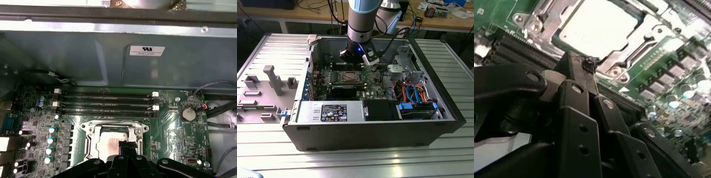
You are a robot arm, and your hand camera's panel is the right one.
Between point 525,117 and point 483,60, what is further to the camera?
point 483,60

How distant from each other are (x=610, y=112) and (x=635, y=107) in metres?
0.14

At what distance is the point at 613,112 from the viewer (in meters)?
0.12

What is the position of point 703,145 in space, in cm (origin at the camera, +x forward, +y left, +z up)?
(28.9, -10.4, -5.3)

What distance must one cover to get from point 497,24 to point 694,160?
20.6 centimetres

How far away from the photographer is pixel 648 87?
0.777ft

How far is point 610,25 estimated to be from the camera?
19.5 cm

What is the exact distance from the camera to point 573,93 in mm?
116

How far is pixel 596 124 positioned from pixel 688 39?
13.5 centimetres

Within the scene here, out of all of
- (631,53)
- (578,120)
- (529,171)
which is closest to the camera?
(529,171)

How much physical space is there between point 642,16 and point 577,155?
13.6 cm

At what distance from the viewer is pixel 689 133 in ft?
0.92

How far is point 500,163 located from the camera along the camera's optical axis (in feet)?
0.24

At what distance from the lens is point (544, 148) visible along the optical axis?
0.281 feet

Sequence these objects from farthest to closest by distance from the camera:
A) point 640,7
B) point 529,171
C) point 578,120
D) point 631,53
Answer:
point 631,53, point 640,7, point 578,120, point 529,171

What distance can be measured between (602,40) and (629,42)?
18 millimetres

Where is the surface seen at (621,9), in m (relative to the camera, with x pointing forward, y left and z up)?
(0.188, -0.018, 0.050)

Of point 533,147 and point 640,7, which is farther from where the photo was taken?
point 640,7

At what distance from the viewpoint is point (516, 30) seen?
0.686 ft

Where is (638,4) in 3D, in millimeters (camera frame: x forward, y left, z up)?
(190, -29, 54)

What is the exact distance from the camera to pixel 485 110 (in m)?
0.09

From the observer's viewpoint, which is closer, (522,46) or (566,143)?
(566,143)

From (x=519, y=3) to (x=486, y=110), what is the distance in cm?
12.2
